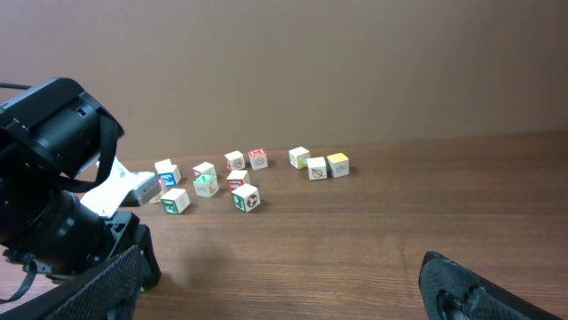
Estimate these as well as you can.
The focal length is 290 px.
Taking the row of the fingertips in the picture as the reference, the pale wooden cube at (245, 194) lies above it.
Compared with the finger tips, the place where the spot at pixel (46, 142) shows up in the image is higher.
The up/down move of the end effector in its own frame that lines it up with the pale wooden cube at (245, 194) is 16.1 centimeters down.
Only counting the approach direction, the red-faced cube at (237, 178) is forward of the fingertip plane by 35.9 centimeters.
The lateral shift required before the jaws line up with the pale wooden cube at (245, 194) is 5.7 centimeters left.
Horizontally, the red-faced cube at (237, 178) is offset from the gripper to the left.
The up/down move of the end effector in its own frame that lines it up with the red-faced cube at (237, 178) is 16.1 centimeters down.
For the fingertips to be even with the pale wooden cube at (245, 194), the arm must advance 30.8 centimeters.
